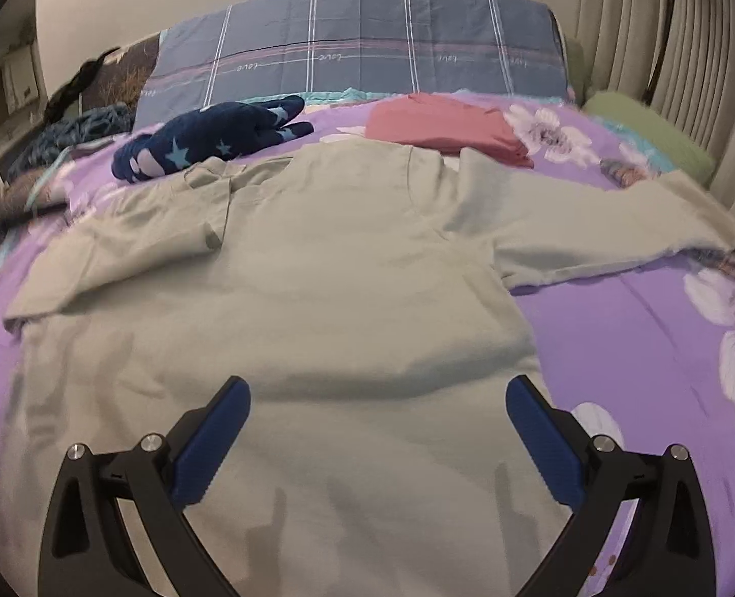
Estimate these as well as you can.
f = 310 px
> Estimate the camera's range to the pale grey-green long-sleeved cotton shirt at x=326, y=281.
Seen from the camera, the pale grey-green long-sleeved cotton shirt at x=326, y=281 lies at a depth of 0.203m.
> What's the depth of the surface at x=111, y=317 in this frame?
From where the picture was taken, the surface at x=111, y=317 is about 0.194m away.
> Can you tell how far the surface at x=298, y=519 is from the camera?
The surface at x=298, y=519 lies at roughly 0.116m from the camera.
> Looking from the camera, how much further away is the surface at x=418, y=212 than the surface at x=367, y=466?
Subtracting the depth of the surface at x=367, y=466 from that of the surface at x=418, y=212 gives 0.104m.
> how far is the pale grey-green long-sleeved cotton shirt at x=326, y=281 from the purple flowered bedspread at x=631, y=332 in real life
The distance separating the purple flowered bedspread at x=631, y=332 and the pale grey-green long-sleeved cotton shirt at x=326, y=281 is roughly 0.213m.
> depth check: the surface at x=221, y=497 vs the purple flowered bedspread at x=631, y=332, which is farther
In this photo, of the surface at x=221, y=497 and the purple flowered bedspread at x=631, y=332, the more distant one is the purple flowered bedspread at x=631, y=332.
